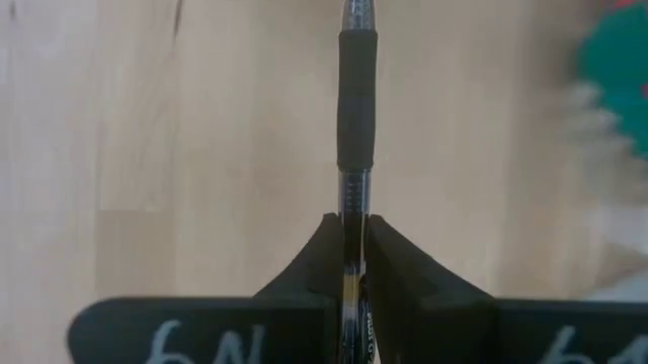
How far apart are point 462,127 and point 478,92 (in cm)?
2.7

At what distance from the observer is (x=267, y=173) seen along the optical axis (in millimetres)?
211

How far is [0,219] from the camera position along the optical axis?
190mm

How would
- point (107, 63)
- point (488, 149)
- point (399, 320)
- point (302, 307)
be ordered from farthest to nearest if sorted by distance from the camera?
point (488, 149), point (107, 63), point (399, 320), point (302, 307)

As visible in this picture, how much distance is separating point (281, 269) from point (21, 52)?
0.198 metres

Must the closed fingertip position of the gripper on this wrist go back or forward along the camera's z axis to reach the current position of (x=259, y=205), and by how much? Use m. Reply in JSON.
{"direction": "forward", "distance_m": 0.103}

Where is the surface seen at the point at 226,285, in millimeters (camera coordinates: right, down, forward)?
(-64, 68, 214)

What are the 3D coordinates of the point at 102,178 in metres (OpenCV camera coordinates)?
(-0.134, -0.002, 0.196)

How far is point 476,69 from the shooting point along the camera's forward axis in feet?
0.742

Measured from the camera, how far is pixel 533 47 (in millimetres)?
231

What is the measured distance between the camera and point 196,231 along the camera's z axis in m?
0.208

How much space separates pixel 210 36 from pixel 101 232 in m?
0.137

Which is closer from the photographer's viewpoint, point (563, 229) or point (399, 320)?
point (399, 320)

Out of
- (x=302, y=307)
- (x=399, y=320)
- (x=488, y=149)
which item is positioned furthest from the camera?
(x=488, y=149)

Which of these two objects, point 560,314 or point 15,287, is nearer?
point 560,314

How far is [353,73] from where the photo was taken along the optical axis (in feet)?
0.297

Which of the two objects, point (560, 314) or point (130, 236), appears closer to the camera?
point (560, 314)

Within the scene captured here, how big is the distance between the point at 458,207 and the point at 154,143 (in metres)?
0.206

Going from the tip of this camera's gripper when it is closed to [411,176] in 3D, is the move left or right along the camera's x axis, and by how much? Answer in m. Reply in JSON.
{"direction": "right", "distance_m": 0.050}

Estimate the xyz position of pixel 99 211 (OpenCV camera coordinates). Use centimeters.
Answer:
(-13.7, 1.8, 19.8)

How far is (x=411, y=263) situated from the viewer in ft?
0.237

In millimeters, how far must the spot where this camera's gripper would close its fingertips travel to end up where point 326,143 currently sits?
115

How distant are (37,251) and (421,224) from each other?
9.58 inches

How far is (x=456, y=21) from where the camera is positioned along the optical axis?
22.1 cm

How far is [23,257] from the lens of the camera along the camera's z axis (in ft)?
0.636

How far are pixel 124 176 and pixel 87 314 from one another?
0.192 meters

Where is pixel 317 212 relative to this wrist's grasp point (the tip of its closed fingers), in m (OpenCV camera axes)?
(-0.015, 0.002, 0.109)
